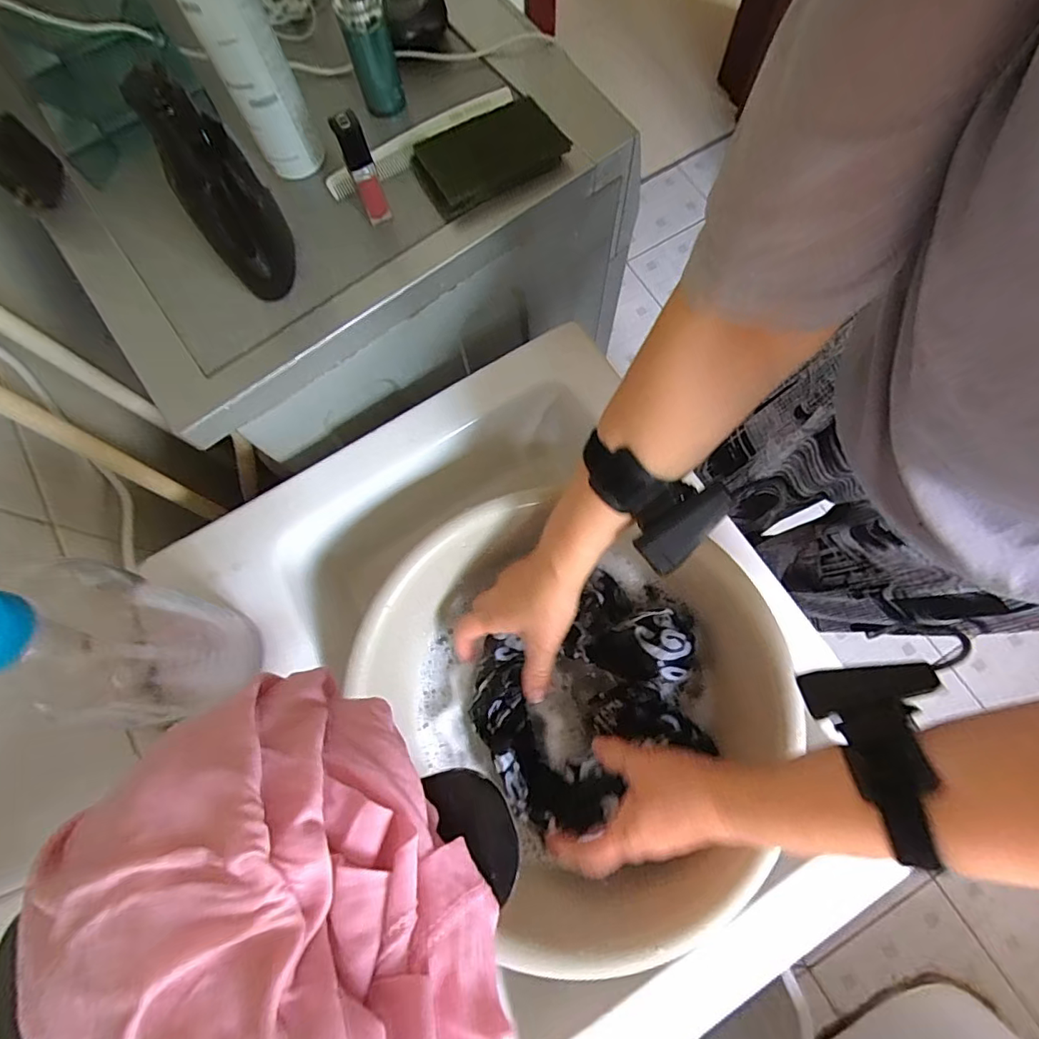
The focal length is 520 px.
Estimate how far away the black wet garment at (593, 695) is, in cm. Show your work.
Endpoints: (486, 750), (695, 619)
True span: about 20.7 cm
Span in pixels = sqrt((695 - 486)^2 + (750 - 619)^2) = 247 px
Distance = focal length * true span / span in pixels = 520 * 20.7 / 247 = 43.6 cm
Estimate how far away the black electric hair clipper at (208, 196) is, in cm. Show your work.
Endpoints: (133, 68), (290, 291)
True span: about 18.2 cm
Span in pixels = sqrt((290 - 133)^2 + (291 - 68)^2) = 273 px
Distance = focal length * true span / span in pixels = 520 * 18.2 / 273 = 34.7 cm
